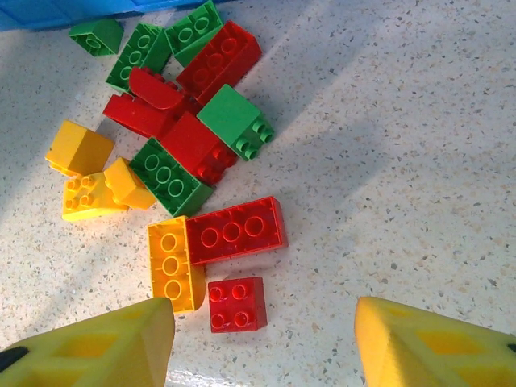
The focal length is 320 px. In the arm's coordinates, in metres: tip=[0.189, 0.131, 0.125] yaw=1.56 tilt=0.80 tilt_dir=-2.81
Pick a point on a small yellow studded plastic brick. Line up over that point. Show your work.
Small yellow studded plastic brick: pixel (130, 191)
Going straight down, the gripper lands at: (323, 299)
Gap right in the image: about -0.129 m
Gap up in the image: about 0.076 m
Image right, in the arm's axes = (cos(yaw), sin(yaw)) = (cos(1.56), sin(1.56)) = (0.011, 1.000)
Image up, in the arm's axes = (-sin(yaw), cos(yaw)) = (-1.000, 0.011)
Move = gap right * image right + gap up * image up = -0.129 * (0.011, 1.000) + 0.076 * (-1.000, 0.011) = (-0.077, -0.128) m
Goal = tip + move = (0.189, 0.131) + (-0.077, -0.128) = (0.112, 0.003) m
Distance to move = sqrt((-0.077)^2 + (-0.128)^2) = 0.149 m
Already lined up (within 0.02 m)? 0.149 >= 0.02, so no
